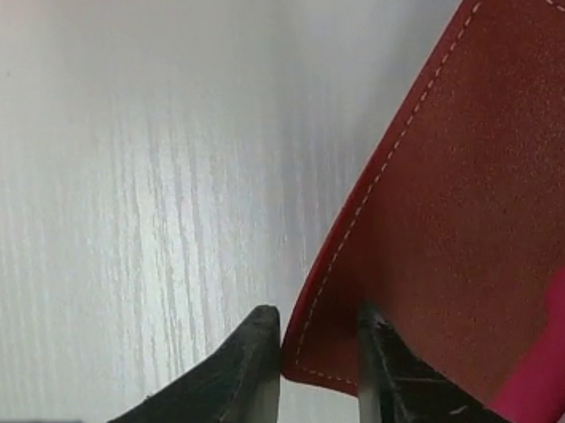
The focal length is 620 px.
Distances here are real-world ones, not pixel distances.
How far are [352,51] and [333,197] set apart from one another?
3.8 centimetres

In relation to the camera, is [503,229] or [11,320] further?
[11,320]

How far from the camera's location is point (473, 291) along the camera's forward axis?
5.93 inches

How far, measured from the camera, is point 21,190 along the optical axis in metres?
0.187

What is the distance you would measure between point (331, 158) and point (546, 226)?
56 mm

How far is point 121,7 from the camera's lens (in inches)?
6.72

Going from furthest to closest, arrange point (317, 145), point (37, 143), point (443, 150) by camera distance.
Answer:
1. point (37, 143)
2. point (317, 145)
3. point (443, 150)

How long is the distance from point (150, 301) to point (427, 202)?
8.7 centimetres

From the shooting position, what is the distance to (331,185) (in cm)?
16.4

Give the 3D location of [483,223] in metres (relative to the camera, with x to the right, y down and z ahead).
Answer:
(0.048, 0.003, 0.146)

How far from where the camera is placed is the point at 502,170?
0.143m

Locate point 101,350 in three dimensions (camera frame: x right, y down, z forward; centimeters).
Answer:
(-5.5, 4.2, 19.0)

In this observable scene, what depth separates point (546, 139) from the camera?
14.1 centimetres

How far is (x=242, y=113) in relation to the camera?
16.7cm

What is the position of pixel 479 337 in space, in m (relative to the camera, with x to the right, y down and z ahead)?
(0.050, 0.032, 0.154)

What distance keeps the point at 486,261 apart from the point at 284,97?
6.6cm

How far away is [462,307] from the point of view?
0.151 meters

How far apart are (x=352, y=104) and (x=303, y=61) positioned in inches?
0.66

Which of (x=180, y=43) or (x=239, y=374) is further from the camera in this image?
(x=180, y=43)

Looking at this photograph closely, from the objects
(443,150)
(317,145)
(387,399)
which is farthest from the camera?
(317,145)

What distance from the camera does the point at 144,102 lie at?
0.569 feet

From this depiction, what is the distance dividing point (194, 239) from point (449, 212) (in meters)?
0.071
